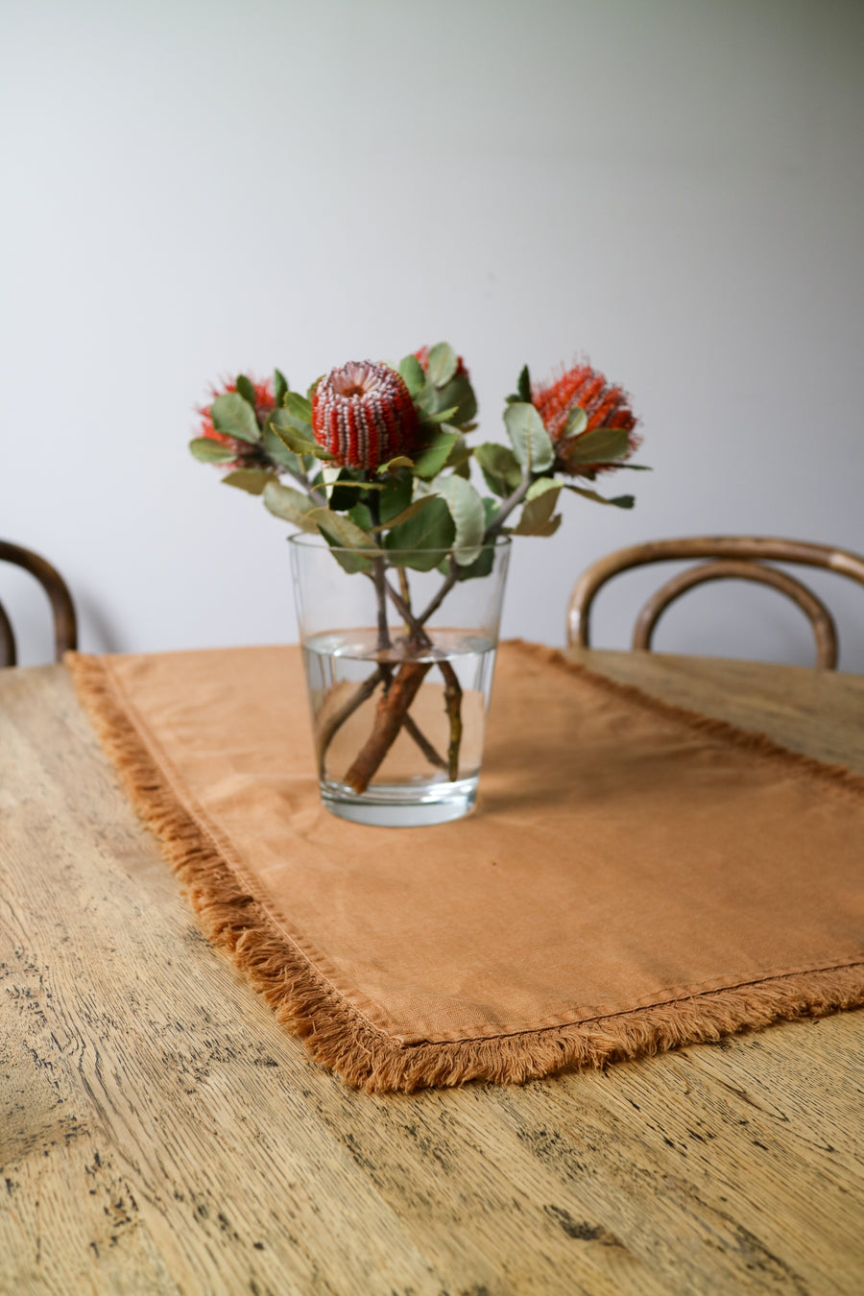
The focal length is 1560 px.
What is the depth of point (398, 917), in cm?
87.2
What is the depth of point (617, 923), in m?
0.874
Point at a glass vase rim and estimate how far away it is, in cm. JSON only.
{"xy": [382, 552], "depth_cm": 95.9}
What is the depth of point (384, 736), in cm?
99.1
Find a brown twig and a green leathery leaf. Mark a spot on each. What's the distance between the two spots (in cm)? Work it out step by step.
Brown twig: at (386, 722), depth ~ 99.1 cm
Green leathery leaf: at (464, 517), depth ~ 97.0 cm
Offset across the image ~ 13.7 cm
Depth offset = 99.1 - 97.0 = 2.1 cm
Straight-line distance = sqrt(offset across the image**2 + depth offset**2) = sqrt(13.7**2 + 2.1**2) = 13.9 cm
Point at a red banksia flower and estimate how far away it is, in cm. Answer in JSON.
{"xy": [595, 408], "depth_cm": 95.5}
